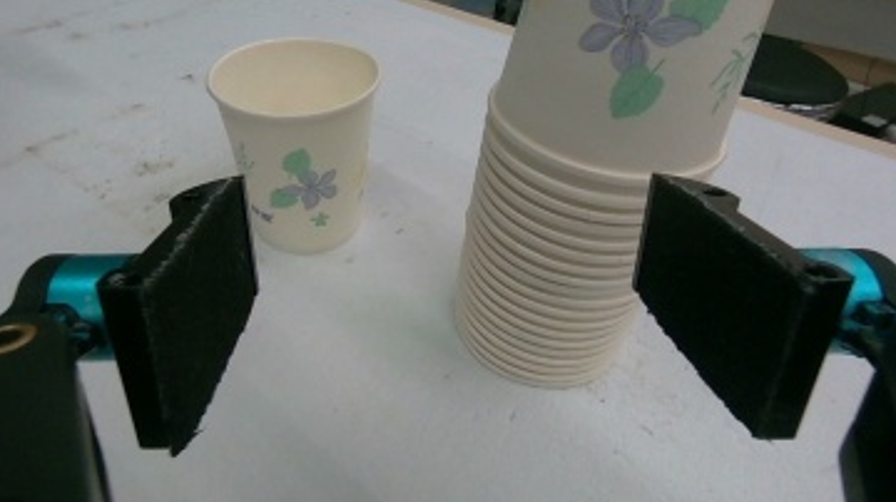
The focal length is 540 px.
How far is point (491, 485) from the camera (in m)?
0.180
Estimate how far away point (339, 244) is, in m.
0.263
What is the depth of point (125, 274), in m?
0.071
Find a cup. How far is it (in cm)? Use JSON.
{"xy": [294, 83], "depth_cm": 25.8}
